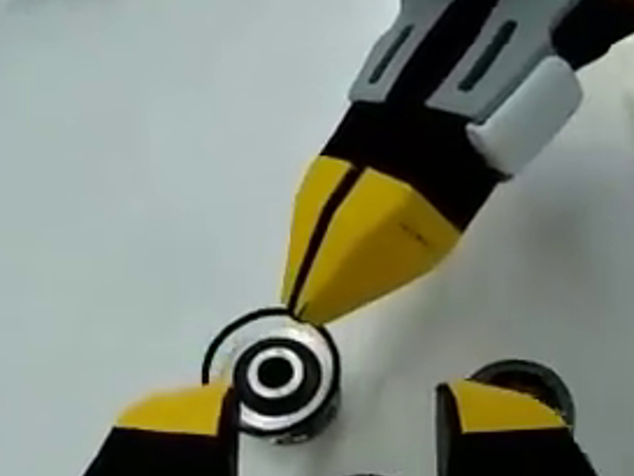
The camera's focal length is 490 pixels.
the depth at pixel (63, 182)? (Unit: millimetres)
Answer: 283
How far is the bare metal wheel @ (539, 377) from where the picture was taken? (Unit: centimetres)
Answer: 15.3
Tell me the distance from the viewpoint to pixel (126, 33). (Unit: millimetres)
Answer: 423
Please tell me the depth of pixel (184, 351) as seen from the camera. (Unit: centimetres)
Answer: 19.9
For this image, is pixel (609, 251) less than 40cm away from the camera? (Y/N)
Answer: Y
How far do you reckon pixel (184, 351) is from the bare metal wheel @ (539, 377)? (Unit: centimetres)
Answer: 13.8
